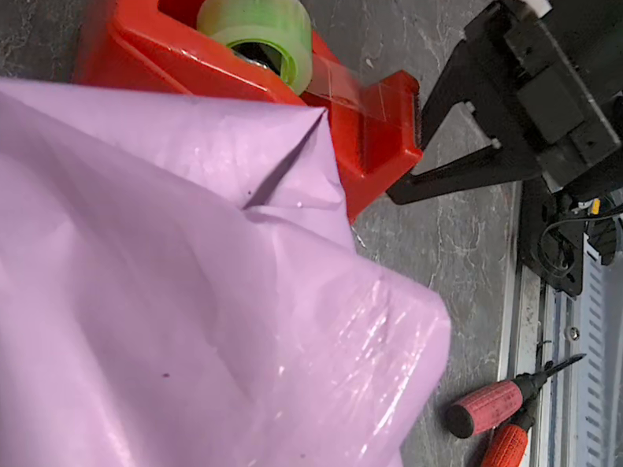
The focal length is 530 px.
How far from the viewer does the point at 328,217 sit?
11.5 centimetres

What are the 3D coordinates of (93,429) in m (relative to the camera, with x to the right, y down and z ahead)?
(-0.035, 0.029, 0.080)

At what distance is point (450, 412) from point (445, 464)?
0.028 meters

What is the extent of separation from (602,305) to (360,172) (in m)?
0.309

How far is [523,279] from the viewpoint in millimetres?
399

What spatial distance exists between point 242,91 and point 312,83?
45 millimetres

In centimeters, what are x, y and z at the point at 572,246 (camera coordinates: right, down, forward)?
(21.1, 1.2, 43.6)

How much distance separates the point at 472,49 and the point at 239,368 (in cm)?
21.1

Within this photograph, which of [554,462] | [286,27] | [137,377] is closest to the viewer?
[137,377]

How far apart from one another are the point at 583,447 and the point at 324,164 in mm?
360

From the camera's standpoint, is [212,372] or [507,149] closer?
[212,372]

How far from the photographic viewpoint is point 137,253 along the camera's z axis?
0.087 meters

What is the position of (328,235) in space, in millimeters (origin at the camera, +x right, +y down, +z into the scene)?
(4, 1, 113)

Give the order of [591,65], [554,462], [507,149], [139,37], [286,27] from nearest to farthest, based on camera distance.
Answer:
1. [139,37]
2. [286,27]
3. [591,65]
4. [507,149]
5. [554,462]

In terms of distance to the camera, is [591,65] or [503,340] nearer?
[591,65]

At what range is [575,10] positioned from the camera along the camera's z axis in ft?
0.779

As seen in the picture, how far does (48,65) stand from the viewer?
0.233m

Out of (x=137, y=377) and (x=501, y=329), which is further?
(x=501, y=329)

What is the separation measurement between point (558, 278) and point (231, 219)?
38.4cm

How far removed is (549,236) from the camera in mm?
420

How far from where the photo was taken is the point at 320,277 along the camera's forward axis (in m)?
0.093

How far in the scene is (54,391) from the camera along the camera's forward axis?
0.259 feet

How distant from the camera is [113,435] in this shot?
0.081 meters
